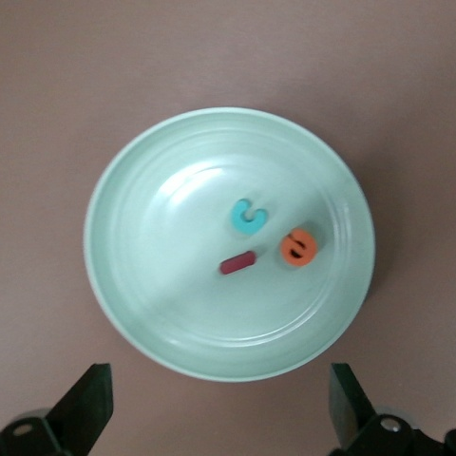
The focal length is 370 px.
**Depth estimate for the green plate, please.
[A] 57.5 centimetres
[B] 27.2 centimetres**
B

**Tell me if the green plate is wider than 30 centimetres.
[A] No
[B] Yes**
A

